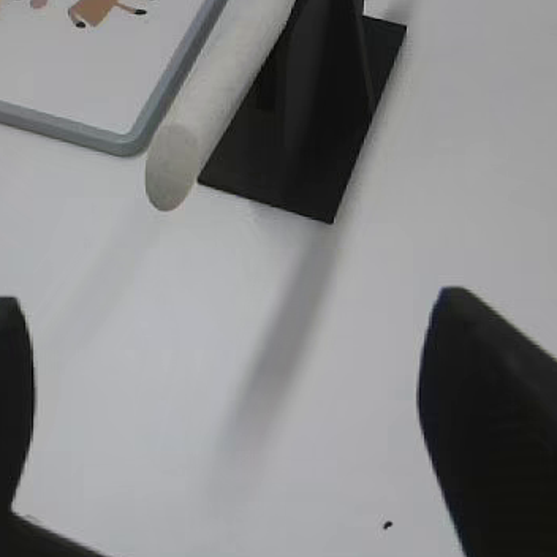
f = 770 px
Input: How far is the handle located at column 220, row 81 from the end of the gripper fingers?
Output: ~0.161 meters.
